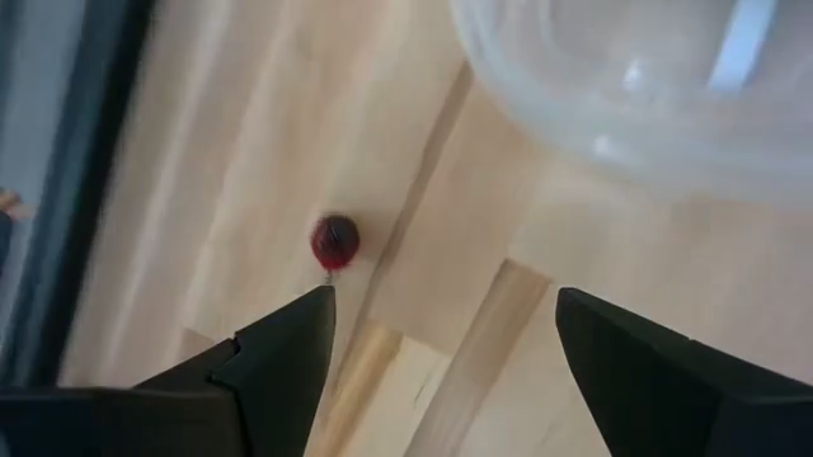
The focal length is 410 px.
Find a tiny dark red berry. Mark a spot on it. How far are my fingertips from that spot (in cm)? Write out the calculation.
Where the fingertips would meet: pixel (448, 304), depth ≈ 11.0 cm
Tiny dark red berry: pixel (333, 239), depth ≈ 21.4 cm
Ahead = object depth - fingertip depth = 21.4 - 11.0 = 10.4 cm
Right of the fingertips ≈ -5.0 cm
Down from the fingertips ≈ -1.6 cm
Total distance = √(ahead² + right² + down²) = √(10.4² + (-5.0)² + (-1.6)²) = 11.6 cm
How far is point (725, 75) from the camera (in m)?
0.181
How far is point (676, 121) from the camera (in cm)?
18.7
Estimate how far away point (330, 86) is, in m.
0.216
